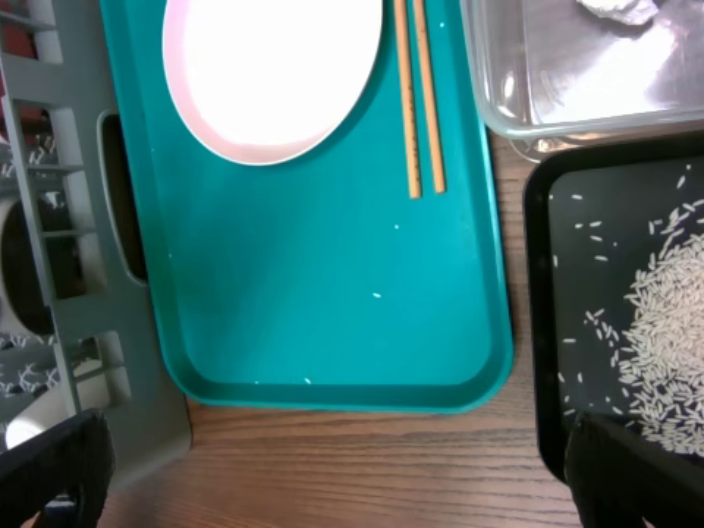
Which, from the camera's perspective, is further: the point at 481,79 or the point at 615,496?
the point at 481,79

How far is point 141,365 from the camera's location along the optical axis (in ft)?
1.339

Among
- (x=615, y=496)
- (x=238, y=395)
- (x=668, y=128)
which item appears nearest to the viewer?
(x=615, y=496)

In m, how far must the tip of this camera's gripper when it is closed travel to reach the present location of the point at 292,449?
0.328

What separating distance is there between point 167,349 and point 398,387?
214 mm

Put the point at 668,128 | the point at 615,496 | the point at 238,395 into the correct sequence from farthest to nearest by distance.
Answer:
the point at 238,395, the point at 668,128, the point at 615,496

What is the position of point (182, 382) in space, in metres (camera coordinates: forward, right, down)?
(0.422, -0.152, 0.106)

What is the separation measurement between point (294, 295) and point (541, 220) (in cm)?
18.8

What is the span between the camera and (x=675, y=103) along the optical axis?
25.3 centimetres

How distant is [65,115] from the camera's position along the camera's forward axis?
0.376m

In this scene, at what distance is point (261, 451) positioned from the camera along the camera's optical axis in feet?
1.350

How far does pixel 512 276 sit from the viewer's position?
300mm

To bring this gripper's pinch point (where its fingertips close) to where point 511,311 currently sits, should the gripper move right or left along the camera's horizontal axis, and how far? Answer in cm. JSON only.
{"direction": "right", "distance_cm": 10.3}

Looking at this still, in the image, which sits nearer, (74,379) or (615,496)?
(615,496)

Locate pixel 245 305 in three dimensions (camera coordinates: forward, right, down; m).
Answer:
(0.395, -0.089, 0.035)

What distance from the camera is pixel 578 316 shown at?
28.6 cm

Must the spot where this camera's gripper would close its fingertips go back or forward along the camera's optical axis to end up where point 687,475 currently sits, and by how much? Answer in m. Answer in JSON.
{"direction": "back", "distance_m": 0.028}

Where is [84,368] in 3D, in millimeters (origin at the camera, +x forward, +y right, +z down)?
(369, -212, 83)

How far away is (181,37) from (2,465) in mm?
376

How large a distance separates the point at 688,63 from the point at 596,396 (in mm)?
189

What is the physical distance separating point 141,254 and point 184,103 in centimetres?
13.9

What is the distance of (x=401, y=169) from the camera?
322 millimetres

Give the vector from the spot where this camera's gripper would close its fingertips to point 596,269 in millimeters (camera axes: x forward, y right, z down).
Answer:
(185, 145, -31)

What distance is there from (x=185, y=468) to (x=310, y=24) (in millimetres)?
410

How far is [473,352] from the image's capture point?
0.318 metres

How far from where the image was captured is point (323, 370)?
37.1 cm

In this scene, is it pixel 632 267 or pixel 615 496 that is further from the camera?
pixel 632 267
